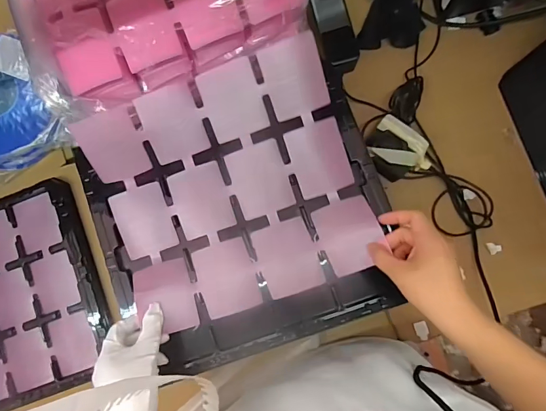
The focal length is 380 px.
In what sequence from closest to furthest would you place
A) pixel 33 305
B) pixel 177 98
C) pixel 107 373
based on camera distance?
1. pixel 107 373
2. pixel 177 98
3. pixel 33 305

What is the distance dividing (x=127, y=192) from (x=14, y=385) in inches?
15.58

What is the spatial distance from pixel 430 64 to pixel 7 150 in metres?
0.706

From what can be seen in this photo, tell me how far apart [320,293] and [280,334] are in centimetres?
7.1

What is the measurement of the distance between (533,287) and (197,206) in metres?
0.524

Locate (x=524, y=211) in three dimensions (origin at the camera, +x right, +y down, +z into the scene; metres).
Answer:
(0.384, 0.009, 0.634)

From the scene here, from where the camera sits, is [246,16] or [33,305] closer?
[246,16]

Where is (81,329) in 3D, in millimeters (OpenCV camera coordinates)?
(-310, 200, 593)

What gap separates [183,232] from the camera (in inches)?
19.42

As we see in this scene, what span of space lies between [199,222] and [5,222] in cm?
36.7

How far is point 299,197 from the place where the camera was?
1.644 feet

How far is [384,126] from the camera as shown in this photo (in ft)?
1.972

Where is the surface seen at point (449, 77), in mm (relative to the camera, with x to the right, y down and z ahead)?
(282, -206, 655)

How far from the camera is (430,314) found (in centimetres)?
40.5

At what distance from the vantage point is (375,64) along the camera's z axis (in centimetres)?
64.7

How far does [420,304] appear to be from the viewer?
1.344 ft

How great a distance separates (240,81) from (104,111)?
17.2cm

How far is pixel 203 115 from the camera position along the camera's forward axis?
19.17 inches

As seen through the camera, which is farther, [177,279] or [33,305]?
[33,305]

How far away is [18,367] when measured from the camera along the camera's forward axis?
1.927 ft

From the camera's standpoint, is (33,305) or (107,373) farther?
(33,305)

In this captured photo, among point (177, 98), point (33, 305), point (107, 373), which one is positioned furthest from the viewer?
point (33, 305)

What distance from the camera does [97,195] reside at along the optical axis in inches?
19.51
